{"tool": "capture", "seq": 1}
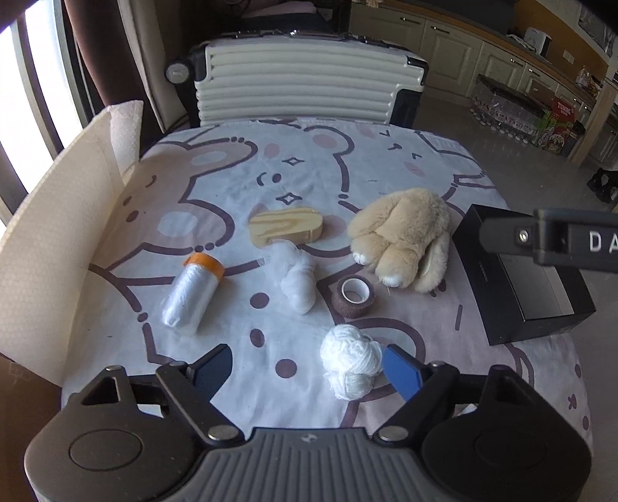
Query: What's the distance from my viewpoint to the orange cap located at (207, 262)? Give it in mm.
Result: about 300 mm
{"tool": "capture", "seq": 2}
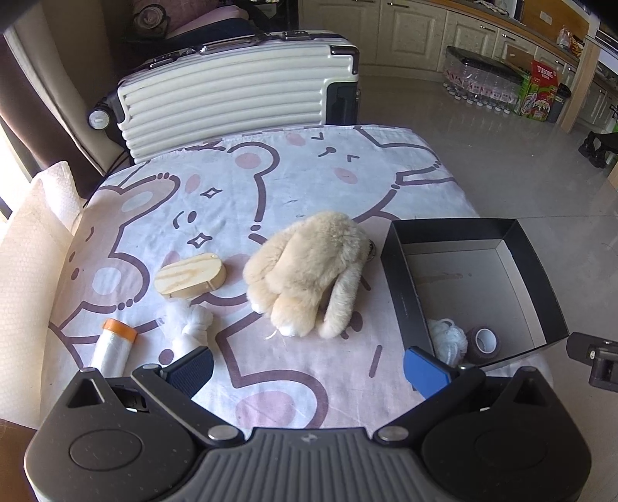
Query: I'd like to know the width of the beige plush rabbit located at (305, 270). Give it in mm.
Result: about 121 mm
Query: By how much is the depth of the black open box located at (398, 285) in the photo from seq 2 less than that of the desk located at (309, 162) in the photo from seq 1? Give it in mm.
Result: 155 mm
